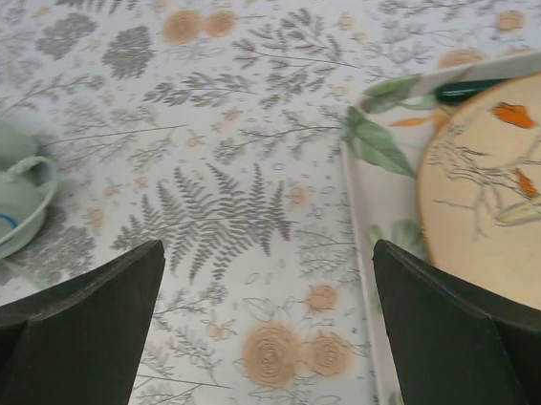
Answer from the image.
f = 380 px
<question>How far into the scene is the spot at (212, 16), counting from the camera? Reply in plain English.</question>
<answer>That's 36.5 cm.</answer>
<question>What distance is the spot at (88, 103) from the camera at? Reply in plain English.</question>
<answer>That's 37.2 cm.</answer>
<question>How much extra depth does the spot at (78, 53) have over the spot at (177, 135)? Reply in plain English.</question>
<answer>About 5.4 cm further away.</answer>
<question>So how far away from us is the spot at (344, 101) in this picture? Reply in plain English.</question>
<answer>The depth is 31.1 cm.</answer>
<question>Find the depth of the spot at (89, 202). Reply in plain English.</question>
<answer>Approximately 34.2 cm.</answer>
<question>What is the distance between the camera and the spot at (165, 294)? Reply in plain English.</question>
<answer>It's roughly 30.3 cm from the lens.</answer>
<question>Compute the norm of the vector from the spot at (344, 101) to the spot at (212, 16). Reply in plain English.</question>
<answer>That's roughly 16.3 cm.</answer>
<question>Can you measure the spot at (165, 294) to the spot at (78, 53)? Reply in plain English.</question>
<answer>27.6 cm or so.</answer>
